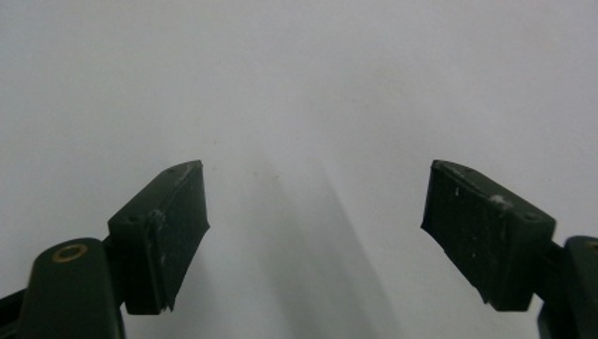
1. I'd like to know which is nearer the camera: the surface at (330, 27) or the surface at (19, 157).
The surface at (19, 157) is in front.
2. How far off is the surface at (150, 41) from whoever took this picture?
It's roughly 160 millimetres from the lens.
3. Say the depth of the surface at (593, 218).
The camera is 159 millimetres from the surface at (593, 218).
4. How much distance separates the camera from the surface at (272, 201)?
Depth: 138 millimetres.
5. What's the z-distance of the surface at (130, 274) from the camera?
Estimated at 69 millimetres.
